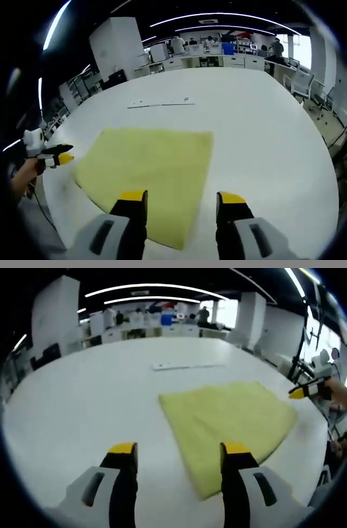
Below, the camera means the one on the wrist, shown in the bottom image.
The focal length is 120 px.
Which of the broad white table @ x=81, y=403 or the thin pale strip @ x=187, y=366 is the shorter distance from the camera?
the broad white table
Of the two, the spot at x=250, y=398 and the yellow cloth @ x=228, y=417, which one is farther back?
the spot at x=250, y=398
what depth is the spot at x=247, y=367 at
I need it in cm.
47.0 centimeters
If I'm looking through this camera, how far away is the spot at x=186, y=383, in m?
0.314 meters
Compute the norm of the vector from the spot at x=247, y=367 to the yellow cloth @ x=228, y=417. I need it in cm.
38.5 centimeters
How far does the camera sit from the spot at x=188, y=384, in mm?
312 millimeters
